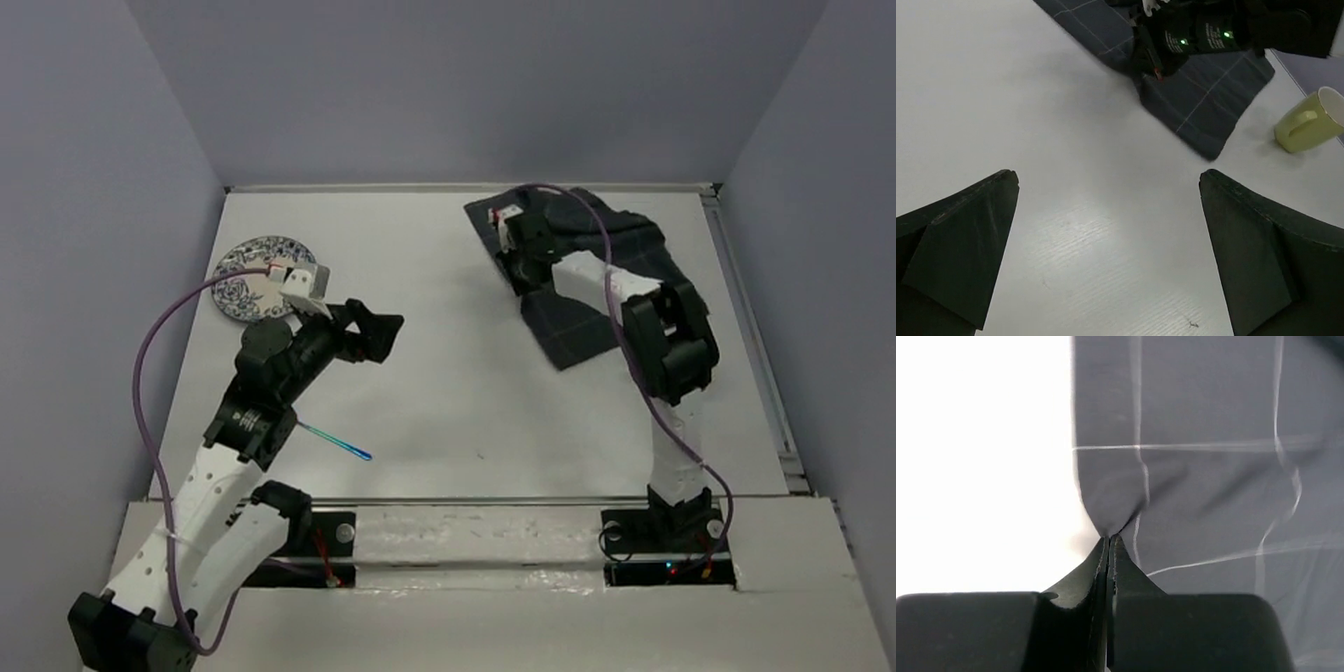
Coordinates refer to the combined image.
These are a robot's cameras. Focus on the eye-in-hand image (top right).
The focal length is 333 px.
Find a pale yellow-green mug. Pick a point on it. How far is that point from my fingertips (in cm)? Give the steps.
Where the fingertips would meet: at (1108, 173), depth: about 14.9 cm
Pale yellow-green mug: at (1314, 119), depth: about 53.2 cm
Ahead = object depth - fingertip depth = 53.2 - 14.9 = 38.3 cm
Right of the fingertips: about 31.8 cm
Down from the fingertips: about -4.4 cm
Total distance = sqrt(ahead^2 + right^2 + down^2) = sqrt(38.3^2 + 31.8^2 + (-4.4)^2) = 50.0 cm
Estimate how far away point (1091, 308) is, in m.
0.348
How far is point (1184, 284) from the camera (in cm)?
40.4
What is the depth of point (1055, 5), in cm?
55.1
